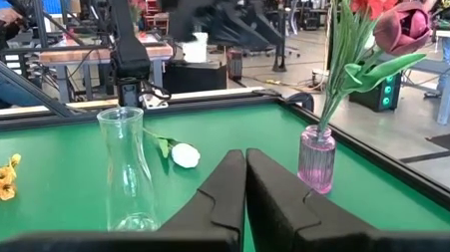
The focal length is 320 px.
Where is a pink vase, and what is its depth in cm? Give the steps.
Position in the image: (316, 153)
Edges: (299, 158), (333, 161)
Apparent size = √((333 − 299)² + (161 − 158)²) = 34 px
Real size ≈ 4.5 cm
Depth = focal length × real size / apparent size = 320 × 4.5 / 34 = 42.4 cm
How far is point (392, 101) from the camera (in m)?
3.300
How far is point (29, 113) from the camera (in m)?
0.745
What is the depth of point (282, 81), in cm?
436.8
